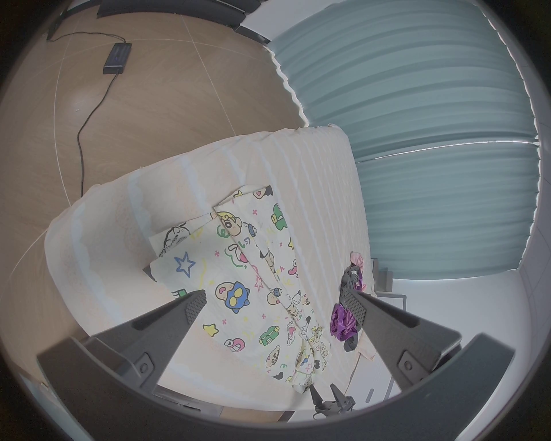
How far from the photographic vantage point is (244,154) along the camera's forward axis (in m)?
0.26

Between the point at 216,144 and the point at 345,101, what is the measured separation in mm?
1527

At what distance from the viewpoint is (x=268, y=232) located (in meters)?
0.24

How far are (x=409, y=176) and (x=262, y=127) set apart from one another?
1400mm

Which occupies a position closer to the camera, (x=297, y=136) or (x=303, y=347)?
(x=303, y=347)

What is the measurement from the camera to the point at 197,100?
0.57 metres

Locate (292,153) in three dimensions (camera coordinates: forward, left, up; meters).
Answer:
(0.371, -0.045, 0.175)

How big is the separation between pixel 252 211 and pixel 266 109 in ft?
3.71

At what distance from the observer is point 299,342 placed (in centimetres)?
29.4

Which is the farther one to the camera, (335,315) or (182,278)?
(335,315)

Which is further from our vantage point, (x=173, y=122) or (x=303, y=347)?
(x=173, y=122)

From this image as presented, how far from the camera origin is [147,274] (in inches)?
4.59

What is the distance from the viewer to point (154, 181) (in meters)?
0.14

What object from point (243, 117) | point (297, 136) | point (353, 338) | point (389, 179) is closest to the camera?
point (297, 136)

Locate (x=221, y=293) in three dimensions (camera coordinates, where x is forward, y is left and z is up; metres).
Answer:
(0.173, 0.069, -0.094)

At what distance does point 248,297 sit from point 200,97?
35.57 inches

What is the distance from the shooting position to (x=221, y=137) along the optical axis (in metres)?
0.68

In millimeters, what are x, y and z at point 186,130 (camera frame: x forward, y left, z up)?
(539, 393, 397)

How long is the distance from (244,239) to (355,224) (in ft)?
2.73

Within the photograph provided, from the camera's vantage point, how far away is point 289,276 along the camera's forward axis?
28.2 centimetres

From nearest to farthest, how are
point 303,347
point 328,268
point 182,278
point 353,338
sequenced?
point 182,278 < point 303,347 < point 328,268 < point 353,338

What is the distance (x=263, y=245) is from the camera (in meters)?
0.23

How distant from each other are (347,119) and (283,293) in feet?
5.28
